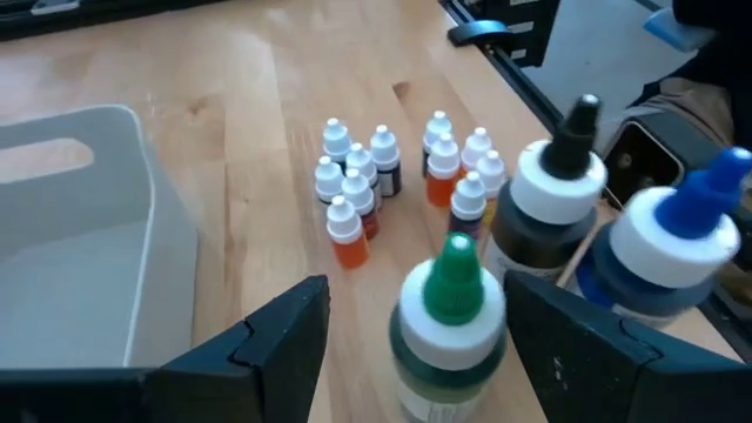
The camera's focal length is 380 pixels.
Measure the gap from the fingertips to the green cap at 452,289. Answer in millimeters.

I'd put it at 28 millimeters.

